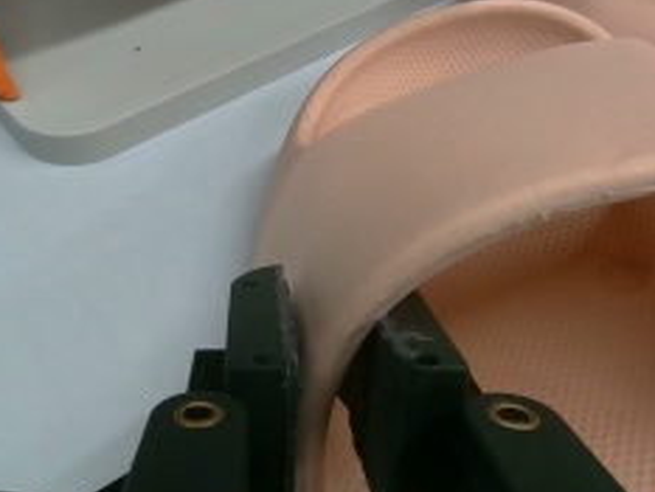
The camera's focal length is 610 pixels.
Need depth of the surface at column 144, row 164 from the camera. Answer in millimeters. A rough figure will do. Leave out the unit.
196
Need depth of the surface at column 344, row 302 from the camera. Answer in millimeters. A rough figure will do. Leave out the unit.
88
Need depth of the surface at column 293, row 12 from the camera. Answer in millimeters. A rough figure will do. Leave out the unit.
246
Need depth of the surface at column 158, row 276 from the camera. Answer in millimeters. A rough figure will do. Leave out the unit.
167
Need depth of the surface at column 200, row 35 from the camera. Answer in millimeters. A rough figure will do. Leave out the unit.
231
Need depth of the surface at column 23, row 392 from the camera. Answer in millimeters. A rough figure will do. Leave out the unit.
141
